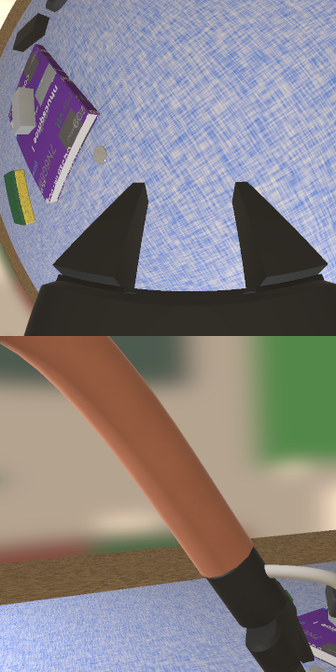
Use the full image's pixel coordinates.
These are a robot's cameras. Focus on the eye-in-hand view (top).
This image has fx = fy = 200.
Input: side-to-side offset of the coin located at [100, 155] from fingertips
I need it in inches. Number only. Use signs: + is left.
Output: +4
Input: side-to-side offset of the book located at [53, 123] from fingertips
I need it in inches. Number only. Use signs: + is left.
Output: +7
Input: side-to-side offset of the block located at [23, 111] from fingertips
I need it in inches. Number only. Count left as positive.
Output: +10
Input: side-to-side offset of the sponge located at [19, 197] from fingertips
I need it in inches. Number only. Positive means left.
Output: +12
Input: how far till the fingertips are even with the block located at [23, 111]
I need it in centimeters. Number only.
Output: 13
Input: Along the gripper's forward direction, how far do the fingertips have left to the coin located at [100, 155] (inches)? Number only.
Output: 4
